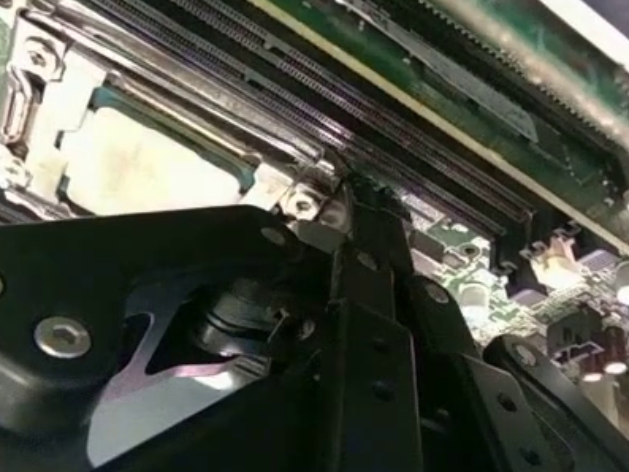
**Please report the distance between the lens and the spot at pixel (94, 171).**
Somewhere near 163 mm.

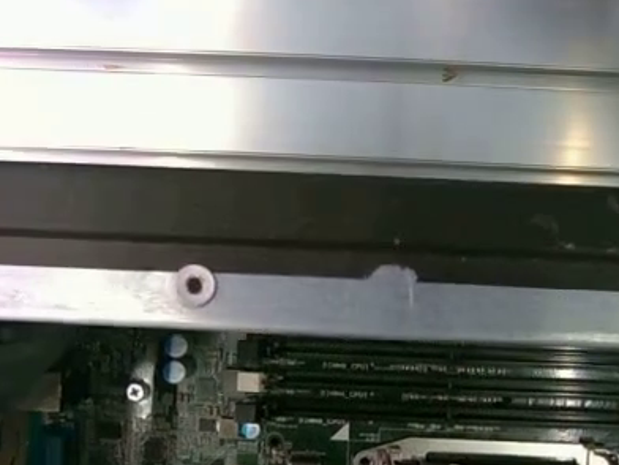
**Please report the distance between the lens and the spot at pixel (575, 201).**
Somewhere near 71 mm.

